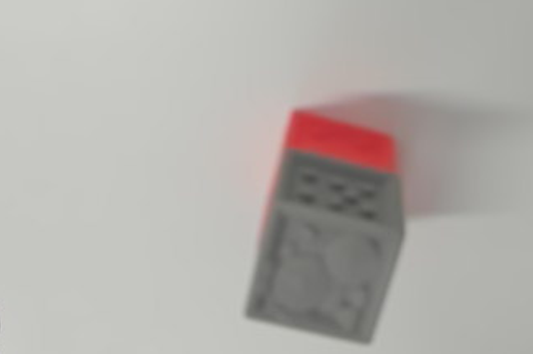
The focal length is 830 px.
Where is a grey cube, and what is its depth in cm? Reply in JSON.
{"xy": [324, 256], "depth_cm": 33.0}
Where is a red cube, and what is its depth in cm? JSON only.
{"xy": [344, 140], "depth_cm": 40.6}
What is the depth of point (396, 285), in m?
0.453
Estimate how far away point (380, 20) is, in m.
0.403
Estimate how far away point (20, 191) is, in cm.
44.0
